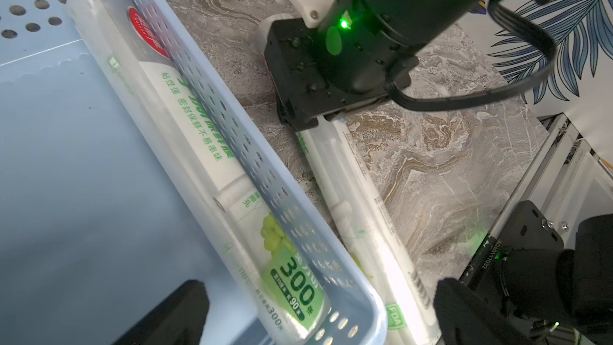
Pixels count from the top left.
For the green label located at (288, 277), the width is 3.2 cm.
